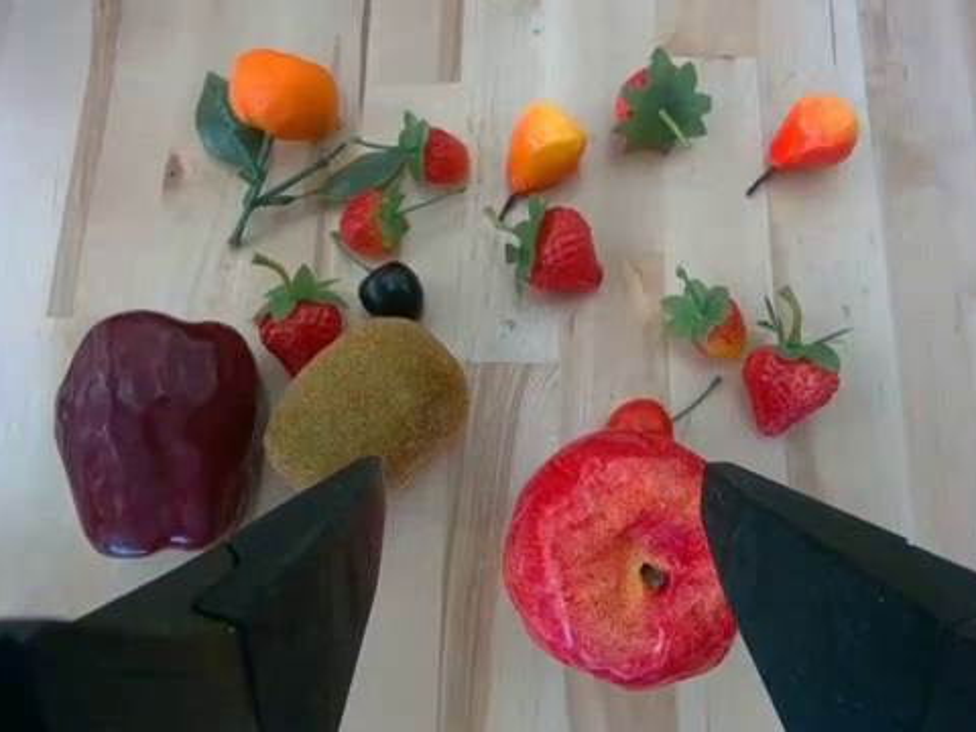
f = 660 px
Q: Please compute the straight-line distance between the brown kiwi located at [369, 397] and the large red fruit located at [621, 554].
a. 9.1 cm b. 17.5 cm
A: a.
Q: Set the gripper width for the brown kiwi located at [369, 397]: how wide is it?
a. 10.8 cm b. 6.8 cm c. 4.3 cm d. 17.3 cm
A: b.
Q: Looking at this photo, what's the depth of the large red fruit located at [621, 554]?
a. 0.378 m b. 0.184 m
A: b.
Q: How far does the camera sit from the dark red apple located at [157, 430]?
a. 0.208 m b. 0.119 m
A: a.
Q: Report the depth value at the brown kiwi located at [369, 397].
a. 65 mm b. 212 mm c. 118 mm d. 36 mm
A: b.
